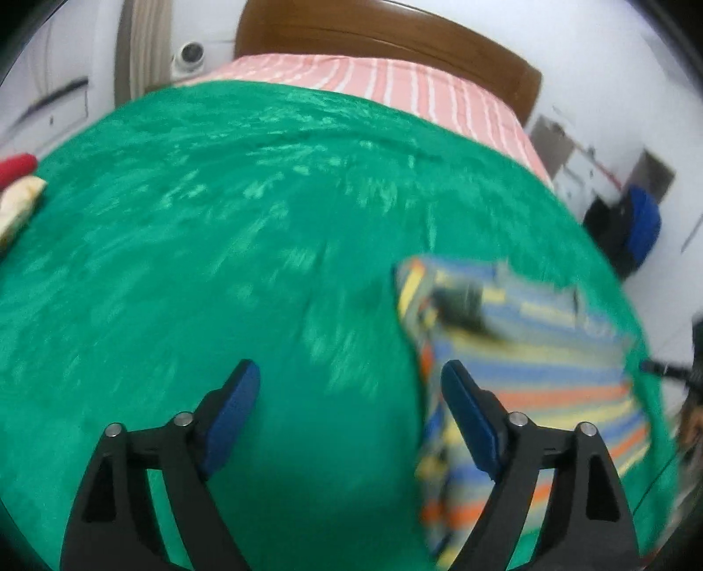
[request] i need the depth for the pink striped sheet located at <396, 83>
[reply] 93.5 centimetres.
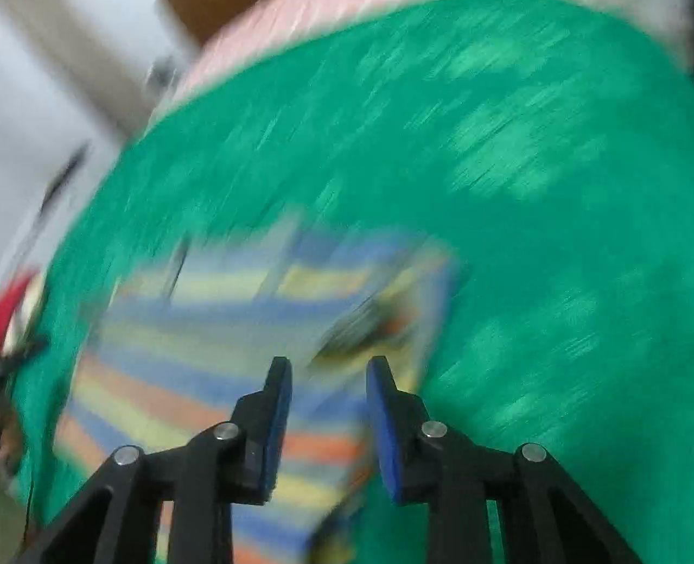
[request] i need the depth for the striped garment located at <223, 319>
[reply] 25.4 centimetres.
